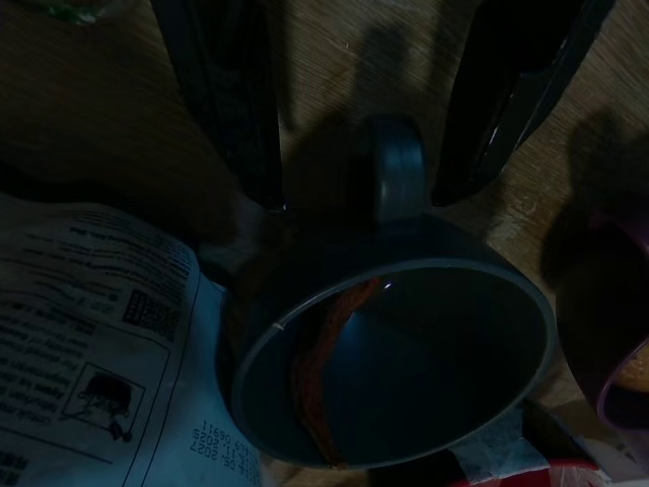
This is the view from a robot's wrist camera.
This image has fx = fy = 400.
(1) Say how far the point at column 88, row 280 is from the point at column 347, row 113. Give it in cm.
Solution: Looks like 9.5 cm.
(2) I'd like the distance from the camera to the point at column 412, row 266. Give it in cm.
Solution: Depth: 9.8 cm.
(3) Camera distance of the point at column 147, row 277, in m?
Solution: Around 0.123 m.
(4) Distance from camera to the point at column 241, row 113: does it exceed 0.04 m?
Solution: Yes.
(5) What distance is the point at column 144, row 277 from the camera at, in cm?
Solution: Roughly 12.3 cm.
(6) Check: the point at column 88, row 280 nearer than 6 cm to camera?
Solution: No.
